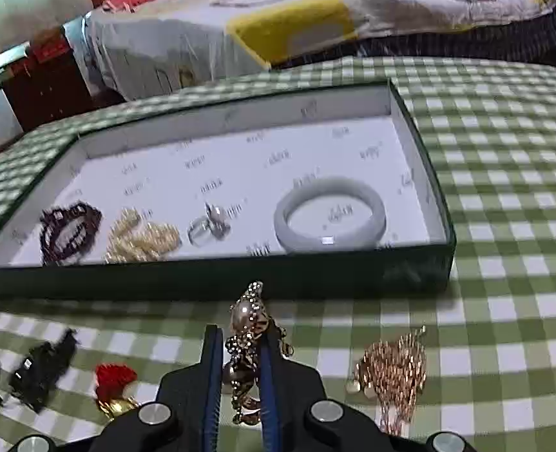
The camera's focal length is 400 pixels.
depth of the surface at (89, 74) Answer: 210 cm
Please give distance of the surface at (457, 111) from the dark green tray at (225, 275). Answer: 27 cm
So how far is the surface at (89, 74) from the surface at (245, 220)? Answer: 234 cm
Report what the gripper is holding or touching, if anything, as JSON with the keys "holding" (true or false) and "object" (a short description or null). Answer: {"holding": true, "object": "shiny, ornate piece of jewelry with bead-like parts"}
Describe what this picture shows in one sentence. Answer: A dark gripper holds a shiny, ornate piece of jewelry over a green and white checked cloth, with other jewelry items lying around it and in a dark green, white-lined tray behind it.
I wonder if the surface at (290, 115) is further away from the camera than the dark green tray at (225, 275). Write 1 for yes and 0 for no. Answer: 1
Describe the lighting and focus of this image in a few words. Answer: Soft, fairly even light; slightly blurry.
